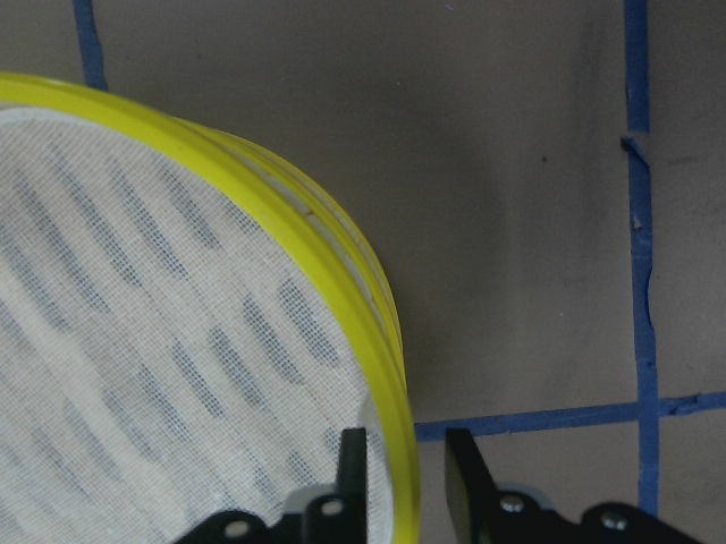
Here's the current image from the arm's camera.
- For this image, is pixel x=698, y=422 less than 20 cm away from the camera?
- Nope.
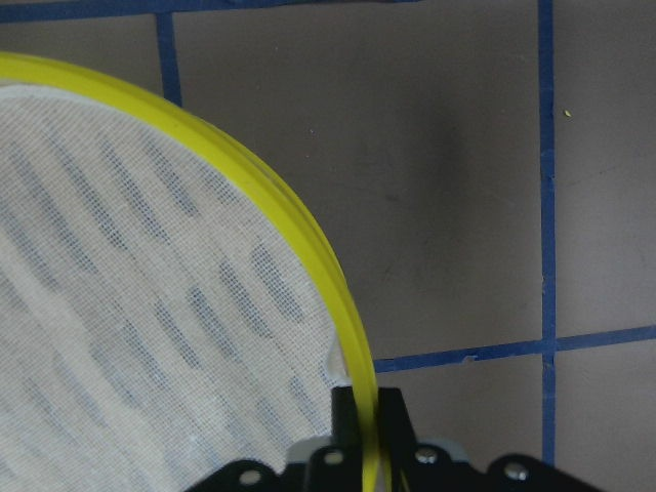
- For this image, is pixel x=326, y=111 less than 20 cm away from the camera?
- Nope.
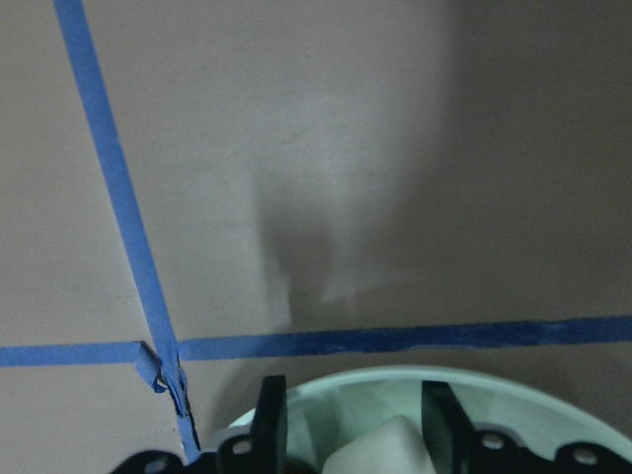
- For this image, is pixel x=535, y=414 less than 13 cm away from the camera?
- Nope.
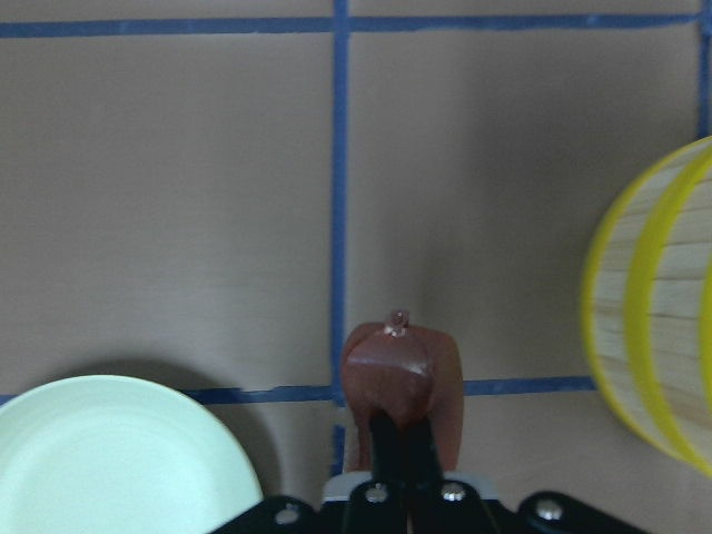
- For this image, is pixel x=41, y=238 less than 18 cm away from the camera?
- Nope.
